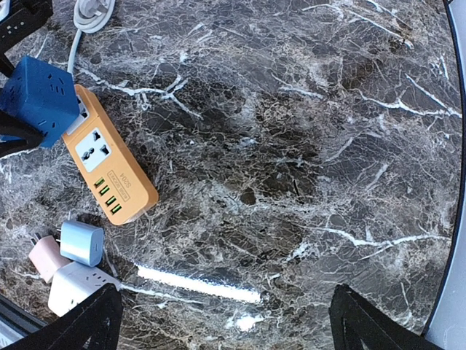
In the gripper frame, the vertical correction needed to align with the blue cube plug at (38, 96) is 8 centimeters up.
With respect to the fingers, the blue cube plug at (38, 96) is located on the left.
The distance between the camera and the blue cube plug at (38, 96) comes out to 15 centimeters.
